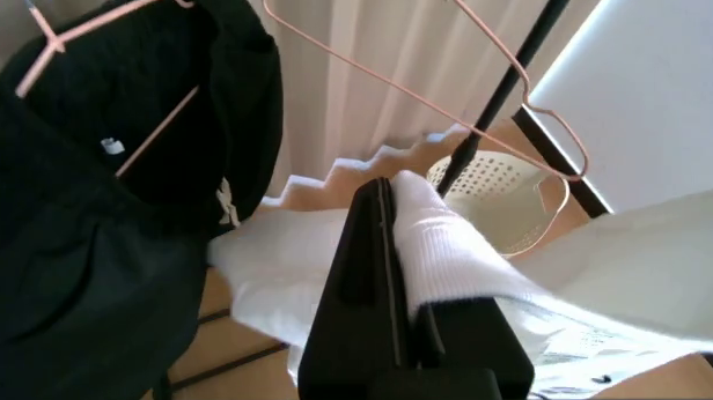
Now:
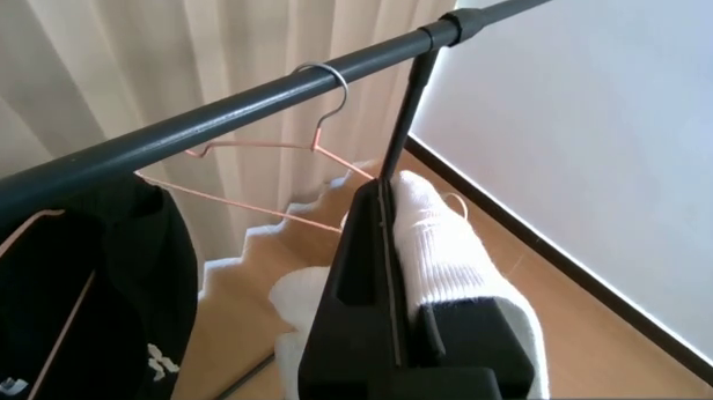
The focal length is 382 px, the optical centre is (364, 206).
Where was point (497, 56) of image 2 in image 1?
[665, 30]
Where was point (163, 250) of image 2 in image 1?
[262, 102]
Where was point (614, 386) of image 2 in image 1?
out of view
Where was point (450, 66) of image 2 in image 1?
[601, 36]
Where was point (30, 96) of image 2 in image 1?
out of view
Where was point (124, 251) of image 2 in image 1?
[229, 77]
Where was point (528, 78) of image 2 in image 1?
[698, 63]
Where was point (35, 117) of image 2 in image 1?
out of view
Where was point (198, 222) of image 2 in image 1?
[295, 129]
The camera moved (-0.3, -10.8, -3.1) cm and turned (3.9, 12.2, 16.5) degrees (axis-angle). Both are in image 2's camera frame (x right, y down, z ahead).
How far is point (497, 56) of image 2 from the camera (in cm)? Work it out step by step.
In image 1: (665, 30)
Lens distortion: small
Without the rotation = (665, 30) rotated by (-3.9, -12.2, -16.5) degrees = (497, 22)
Disparity in y = 22 - 56 = -34 px
Pixels from centre = 22 - 206 = -184 px
Depth = (focal length · move down - pixels from centre · move ahead) / disparity = (382 · (-10.8) - (-184) · (-3.1)) / (-34) = (-4125.6 - 570.4) / (-34) = -4696 / (-34) = 138.1 cm
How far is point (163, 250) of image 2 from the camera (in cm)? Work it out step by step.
In image 1: (262, 102)
Lens distortion: small
Without the rotation = (262, 102) rotated by (-3.9, -12.2, -16.5) degrees = (147, 169)
Disparity in y = 169 - 250 = -81 px
Pixels from centre = 169 - 206 = -37 px
Depth = (focal length · move down - pixels from centre · move ahead) / disparity = (382 · (-10.8) - (-37) · (-3.1)) / (-81) = (-4125.6 - 114.7) / (-81) = -4240.3 / (-81) = 52.3 cm
